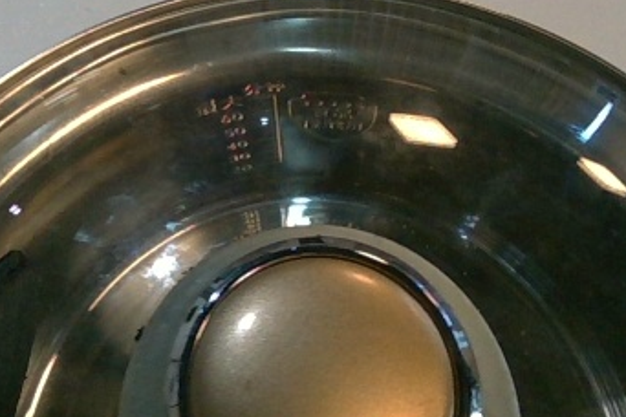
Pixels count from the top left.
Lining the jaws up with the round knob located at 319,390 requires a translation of 1 mm to the left and 15 mm down.
